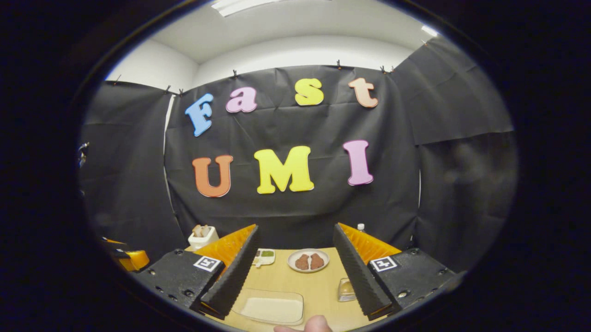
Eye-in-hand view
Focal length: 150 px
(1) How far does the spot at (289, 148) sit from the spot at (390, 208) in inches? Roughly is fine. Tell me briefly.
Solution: Approximately 31 inches.
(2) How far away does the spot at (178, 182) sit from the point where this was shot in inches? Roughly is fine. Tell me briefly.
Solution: I'd estimate 32 inches.
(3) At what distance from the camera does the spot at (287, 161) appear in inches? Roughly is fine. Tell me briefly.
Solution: Looks like 35 inches.
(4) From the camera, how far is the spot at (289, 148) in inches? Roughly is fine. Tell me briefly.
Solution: Maybe 35 inches.
